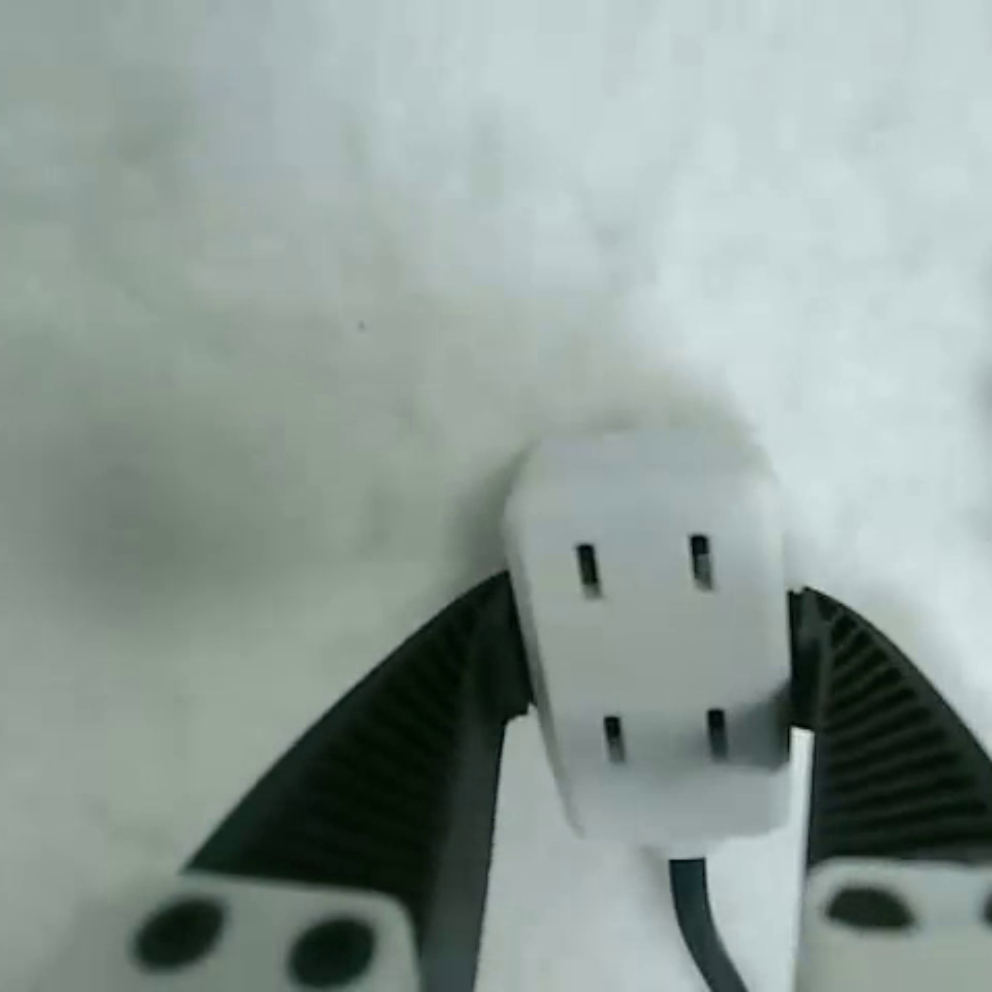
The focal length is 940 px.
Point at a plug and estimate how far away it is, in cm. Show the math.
Position in the image: (643, 536)
Opposite edges: (527, 649), (789, 637)
Span in pixels = √((789 − 527)² + (649 − 637)²) = 262 px
Actual span ≈ 3.1 cm
Distance = focal length × actual span ÷ span in pixels = 940 × 3.1 ÷ 262 = 11.1 cm
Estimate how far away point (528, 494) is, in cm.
10.4
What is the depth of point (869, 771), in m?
0.090
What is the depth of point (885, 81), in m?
0.101
